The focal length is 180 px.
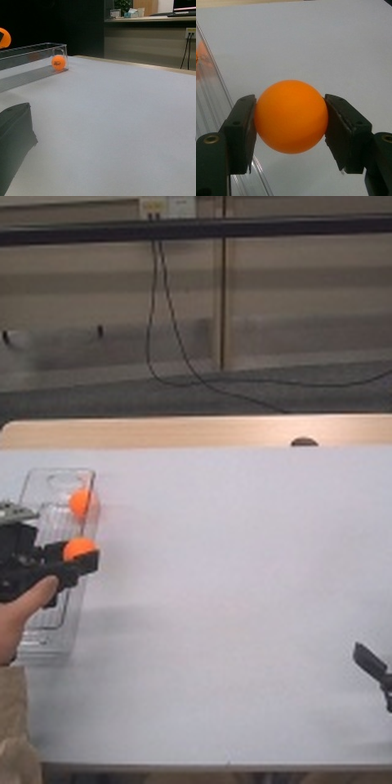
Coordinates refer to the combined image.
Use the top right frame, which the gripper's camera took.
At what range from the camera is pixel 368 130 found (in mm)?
71

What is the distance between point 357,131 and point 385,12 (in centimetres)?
56.6

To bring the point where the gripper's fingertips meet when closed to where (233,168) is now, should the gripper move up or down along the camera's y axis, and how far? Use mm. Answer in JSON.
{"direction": "down", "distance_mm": 22}

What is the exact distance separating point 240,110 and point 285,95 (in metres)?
0.024

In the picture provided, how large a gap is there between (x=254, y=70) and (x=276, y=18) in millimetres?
149

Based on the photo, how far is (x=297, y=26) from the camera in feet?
1.173

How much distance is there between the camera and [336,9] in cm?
44.8

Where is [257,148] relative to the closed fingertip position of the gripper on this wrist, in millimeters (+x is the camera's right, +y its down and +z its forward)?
(-37, 50, 84)

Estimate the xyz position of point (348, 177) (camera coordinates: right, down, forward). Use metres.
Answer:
(0.063, 0.094, 0.217)

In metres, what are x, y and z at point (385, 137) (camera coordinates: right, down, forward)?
(0.033, 0.015, 0.070)

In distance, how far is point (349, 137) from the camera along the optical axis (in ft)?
0.233

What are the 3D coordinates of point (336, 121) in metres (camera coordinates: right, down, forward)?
(0.018, 0.010, 0.081)

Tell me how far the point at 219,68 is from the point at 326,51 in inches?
7.88

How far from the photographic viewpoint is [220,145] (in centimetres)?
6.2

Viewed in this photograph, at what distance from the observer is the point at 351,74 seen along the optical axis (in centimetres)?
32.7

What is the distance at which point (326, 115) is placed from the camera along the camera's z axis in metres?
0.082

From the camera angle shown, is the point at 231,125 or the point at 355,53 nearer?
the point at 231,125

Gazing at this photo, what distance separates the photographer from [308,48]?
330 mm

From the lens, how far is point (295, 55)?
30.7cm

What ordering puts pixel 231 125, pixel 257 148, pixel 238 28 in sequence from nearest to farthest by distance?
pixel 231 125, pixel 257 148, pixel 238 28

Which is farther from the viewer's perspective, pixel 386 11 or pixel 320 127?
pixel 386 11

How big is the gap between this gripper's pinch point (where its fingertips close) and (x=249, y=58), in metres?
0.184

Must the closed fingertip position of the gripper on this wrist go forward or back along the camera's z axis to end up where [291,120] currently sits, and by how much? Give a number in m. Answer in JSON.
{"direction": "back", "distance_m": 0.043}

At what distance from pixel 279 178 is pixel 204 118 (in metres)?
0.108

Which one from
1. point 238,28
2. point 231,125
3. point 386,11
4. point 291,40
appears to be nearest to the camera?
point 231,125

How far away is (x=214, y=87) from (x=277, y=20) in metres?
0.198

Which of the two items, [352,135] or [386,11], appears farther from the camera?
[386,11]
